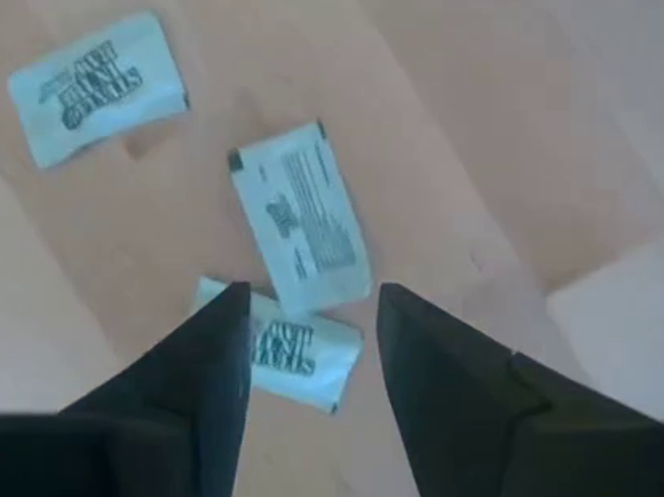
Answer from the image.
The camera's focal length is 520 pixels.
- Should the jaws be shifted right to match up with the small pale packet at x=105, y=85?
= no
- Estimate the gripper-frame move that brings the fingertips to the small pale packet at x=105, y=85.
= left by 6.6 cm, up by 3.5 cm, forward by 8.5 cm
